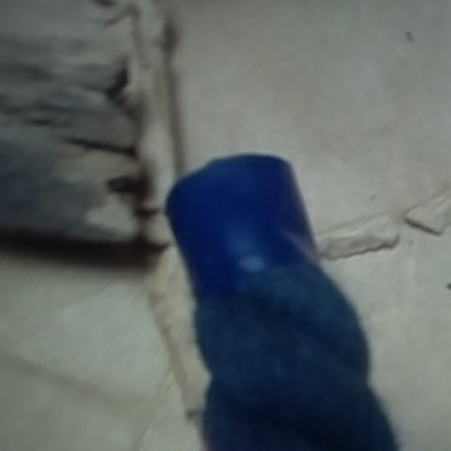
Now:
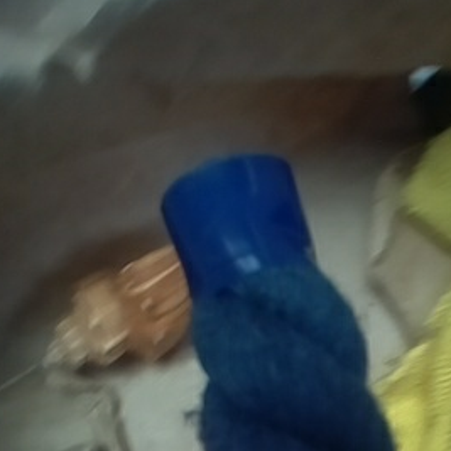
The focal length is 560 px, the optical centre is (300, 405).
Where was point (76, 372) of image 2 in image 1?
out of view
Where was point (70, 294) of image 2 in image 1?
out of view
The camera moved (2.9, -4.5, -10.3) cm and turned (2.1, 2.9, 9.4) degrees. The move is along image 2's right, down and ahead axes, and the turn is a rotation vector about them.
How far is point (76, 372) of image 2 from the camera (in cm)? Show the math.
Same point in image 1: out of view, so can't triangulate
Estimated depth ≈ 16.9 cm
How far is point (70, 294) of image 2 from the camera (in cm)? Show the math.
Same point in image 1: out of view, so can't triangulate
Estimated depth ≈ 15.8 cm
